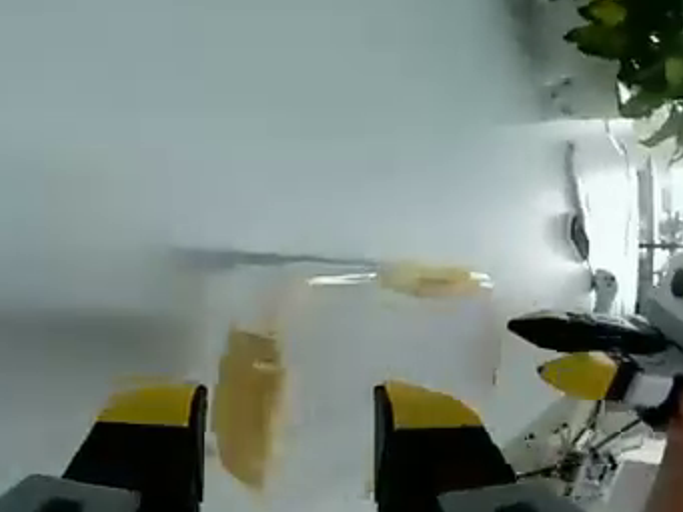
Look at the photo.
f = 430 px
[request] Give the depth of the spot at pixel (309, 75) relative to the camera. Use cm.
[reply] The depth is 23.0 centimetres.
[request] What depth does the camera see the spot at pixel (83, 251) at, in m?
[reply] I'd estimate 0.156 metres.
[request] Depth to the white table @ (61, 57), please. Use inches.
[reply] The camera is 5.5 inches from the white table @ (61, 57).
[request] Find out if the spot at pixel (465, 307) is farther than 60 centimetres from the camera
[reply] no
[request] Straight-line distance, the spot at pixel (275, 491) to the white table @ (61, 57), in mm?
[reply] Straight line: 264 millimetres.
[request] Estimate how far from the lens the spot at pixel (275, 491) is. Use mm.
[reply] The depth is 233 millimetres.
